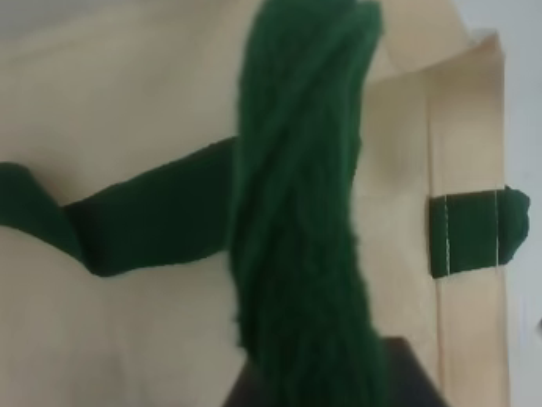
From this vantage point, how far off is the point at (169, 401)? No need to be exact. 17 inches
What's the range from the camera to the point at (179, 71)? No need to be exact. 17 inches
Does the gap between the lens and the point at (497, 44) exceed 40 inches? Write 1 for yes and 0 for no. 0
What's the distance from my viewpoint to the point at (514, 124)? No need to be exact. 19 inches
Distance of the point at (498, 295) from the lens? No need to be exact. 19 inches
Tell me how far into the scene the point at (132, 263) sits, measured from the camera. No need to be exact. 17 inches
